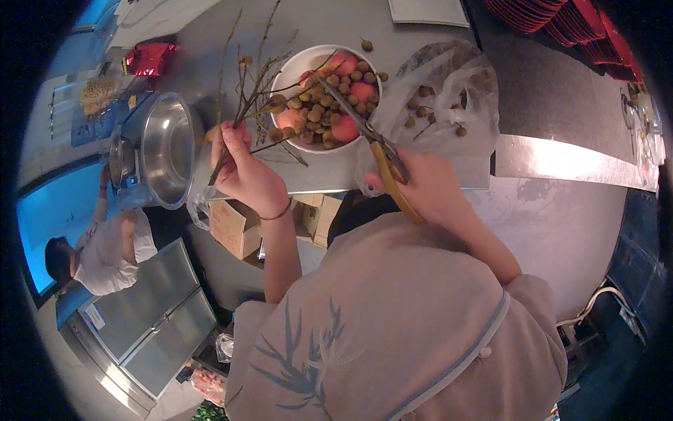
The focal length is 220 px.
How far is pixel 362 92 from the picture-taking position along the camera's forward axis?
1.259ft

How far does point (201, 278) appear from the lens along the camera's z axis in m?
1.901

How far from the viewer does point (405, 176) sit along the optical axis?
24.1cm

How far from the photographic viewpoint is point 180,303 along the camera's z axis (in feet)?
4.886

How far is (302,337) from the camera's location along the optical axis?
18.5cm

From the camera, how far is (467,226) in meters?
0.238

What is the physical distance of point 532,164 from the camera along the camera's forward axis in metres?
0.408

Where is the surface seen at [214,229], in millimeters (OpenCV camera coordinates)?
(-813, 118, 1167)

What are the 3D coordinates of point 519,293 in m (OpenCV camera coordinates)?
(0.234, 0.112, 0.204)

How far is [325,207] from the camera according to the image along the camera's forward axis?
3.840 feet

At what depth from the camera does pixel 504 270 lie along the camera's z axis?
0.235m

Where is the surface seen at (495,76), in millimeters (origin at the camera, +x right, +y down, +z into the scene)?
(355, -317, 341)
